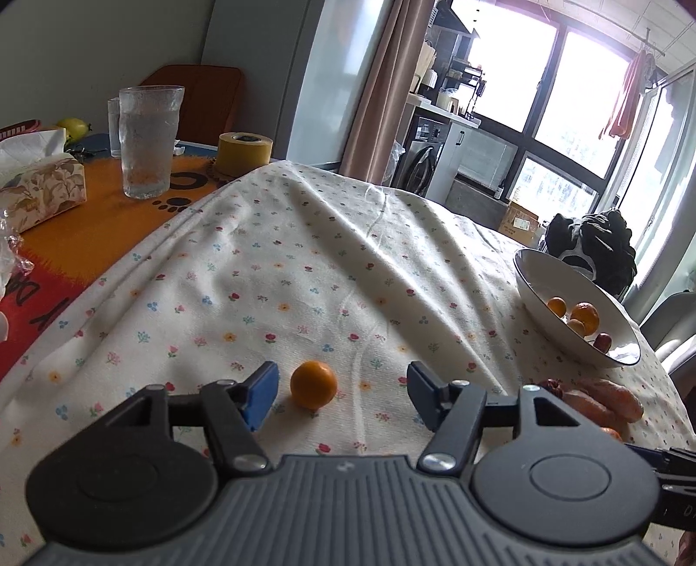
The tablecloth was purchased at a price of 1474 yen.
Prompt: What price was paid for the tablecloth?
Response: The price paid for the tablecloth was 1474 yen.

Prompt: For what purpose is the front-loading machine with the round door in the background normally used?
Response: A machine of that kind is normally used for washing laundry.

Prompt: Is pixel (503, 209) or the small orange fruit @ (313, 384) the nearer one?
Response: small orange fruit @ (313, 384)

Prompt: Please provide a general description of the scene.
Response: The photo shows a table in a bright indoor room, covered largely by a white cloth with a small floral pattern. A small orange fruit lies between the gripper's fingers, while a white dish containing several fruits stands to the right. A glass and a tissue box are on the left, and large windows are visible in the background.

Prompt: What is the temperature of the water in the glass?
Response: The temperature of the contents of the glass cannot be determined from the photo.

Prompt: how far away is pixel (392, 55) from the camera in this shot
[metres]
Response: 0.946

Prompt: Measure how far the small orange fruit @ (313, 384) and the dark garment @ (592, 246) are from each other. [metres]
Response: 1.286

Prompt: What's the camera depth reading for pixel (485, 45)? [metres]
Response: 2.034

